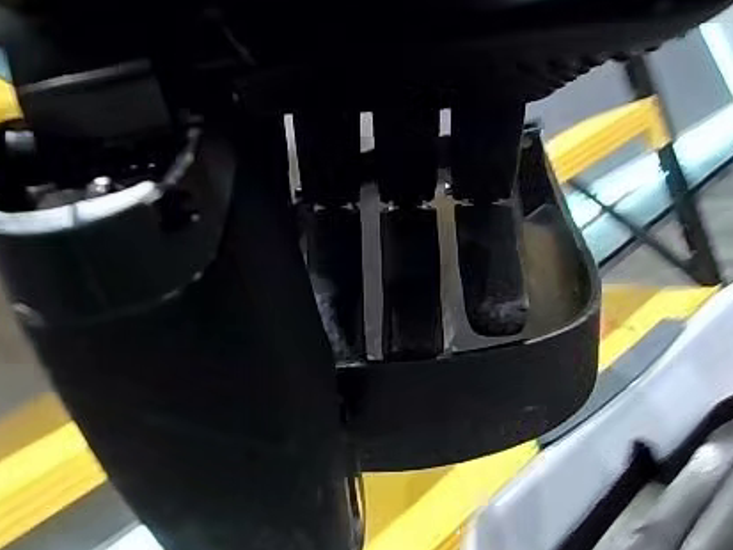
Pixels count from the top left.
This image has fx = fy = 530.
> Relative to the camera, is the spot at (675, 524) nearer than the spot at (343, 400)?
No.
